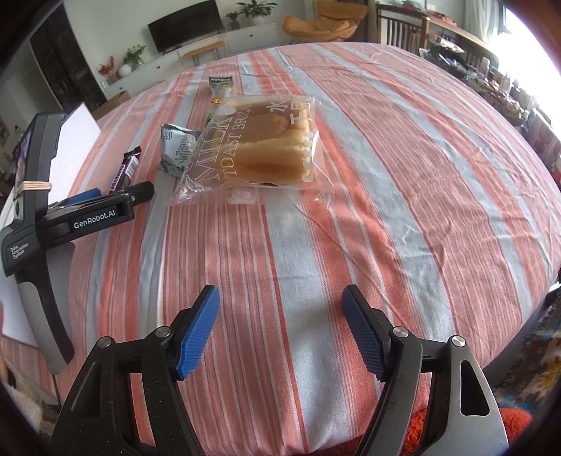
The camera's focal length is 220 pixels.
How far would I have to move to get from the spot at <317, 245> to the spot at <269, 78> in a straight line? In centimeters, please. 31.0 centimeters or so.
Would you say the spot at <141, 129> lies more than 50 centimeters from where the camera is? No.
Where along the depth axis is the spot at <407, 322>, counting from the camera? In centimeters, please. It's 10.6 centimeters away.
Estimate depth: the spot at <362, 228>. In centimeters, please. Its depth is about 14.1 centimeters.
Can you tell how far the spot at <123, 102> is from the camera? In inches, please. Looks like 72.3 inches.
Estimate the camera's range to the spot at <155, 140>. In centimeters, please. Around 25.1 centimeters.
